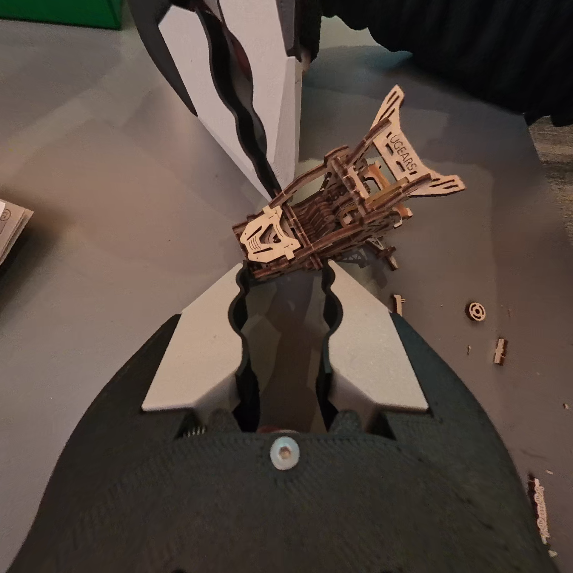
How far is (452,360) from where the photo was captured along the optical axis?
162 millimetres

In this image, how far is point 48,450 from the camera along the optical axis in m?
0.116

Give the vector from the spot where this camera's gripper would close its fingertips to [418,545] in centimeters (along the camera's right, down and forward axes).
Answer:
(2.1, 5.7, -11.3)

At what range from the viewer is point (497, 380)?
16.3cm

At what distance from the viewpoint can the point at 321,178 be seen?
0.179 m

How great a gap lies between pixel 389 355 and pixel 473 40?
277 millimetres

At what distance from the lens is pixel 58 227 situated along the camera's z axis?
5.63 inches

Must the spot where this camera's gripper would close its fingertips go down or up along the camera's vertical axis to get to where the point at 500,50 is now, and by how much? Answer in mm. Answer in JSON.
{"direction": "up", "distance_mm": 175}

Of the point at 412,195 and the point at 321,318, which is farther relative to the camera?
the point at 321,318

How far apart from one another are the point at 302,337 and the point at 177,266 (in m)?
0.089

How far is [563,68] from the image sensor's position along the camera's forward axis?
0.192 metres

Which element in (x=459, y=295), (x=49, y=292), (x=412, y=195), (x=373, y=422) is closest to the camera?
(x=373, y=422)

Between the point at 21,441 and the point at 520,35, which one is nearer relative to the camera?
the point at 21,441

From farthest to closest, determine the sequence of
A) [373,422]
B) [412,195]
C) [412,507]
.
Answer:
[412,195] > [373,422] > [412,507]

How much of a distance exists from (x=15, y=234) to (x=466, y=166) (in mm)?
318

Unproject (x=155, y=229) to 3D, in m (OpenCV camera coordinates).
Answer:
(-0.083, -0.036, 0.152)

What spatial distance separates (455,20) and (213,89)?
20.7cm

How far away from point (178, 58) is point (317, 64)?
144mm

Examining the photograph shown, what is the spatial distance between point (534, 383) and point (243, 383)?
0.212 metres

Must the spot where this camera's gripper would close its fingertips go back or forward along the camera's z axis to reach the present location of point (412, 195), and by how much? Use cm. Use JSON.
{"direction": "back", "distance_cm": 4.4}

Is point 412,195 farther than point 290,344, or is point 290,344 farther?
point 290,344

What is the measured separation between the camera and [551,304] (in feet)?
0.612

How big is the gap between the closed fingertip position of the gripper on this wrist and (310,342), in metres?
0.052

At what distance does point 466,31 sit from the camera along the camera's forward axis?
0.622ft

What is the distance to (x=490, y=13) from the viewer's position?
0.180 m

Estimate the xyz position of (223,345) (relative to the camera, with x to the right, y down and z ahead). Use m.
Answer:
(-0.021, 0.019, 0.079)

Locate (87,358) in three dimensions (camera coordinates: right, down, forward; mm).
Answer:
(-107, 39, 129)
